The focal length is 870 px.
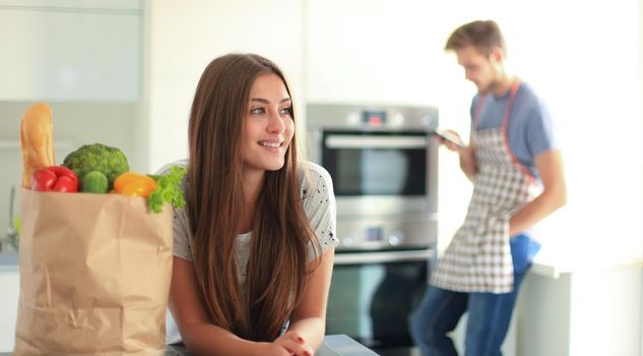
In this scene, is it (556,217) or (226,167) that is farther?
(556,217)

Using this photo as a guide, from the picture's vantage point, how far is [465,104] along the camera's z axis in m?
3.38

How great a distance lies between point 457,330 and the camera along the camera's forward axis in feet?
11.2

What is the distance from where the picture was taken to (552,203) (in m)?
2.67

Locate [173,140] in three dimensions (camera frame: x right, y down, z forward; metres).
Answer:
(-0.51, -0.13, 2.99)

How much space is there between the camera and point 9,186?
3.27 metres

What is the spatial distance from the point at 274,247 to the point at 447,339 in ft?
5.25

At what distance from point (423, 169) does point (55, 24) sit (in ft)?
4.71

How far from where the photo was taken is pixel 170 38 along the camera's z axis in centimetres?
296

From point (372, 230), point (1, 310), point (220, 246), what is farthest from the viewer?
point (372, 230)

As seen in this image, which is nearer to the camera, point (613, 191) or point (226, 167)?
point (226, 167)

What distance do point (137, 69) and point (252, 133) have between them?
5.71ft

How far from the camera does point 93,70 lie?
3041 millimetres

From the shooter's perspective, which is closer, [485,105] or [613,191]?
[485,105]

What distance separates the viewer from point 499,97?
2.77 m

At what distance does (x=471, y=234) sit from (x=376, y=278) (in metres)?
0.53

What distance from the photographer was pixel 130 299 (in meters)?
1.00

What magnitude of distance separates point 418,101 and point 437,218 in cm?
46

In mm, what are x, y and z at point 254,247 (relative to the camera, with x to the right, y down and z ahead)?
(-114, 118, 1483)

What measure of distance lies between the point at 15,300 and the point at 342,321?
1.23 meters

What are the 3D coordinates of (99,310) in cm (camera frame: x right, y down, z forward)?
(-25, 15, 98)

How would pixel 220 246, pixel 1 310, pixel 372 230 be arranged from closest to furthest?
1. pixel 220 246
2. pixel 1 310
3. pixel 372 230

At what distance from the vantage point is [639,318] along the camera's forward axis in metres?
3.21
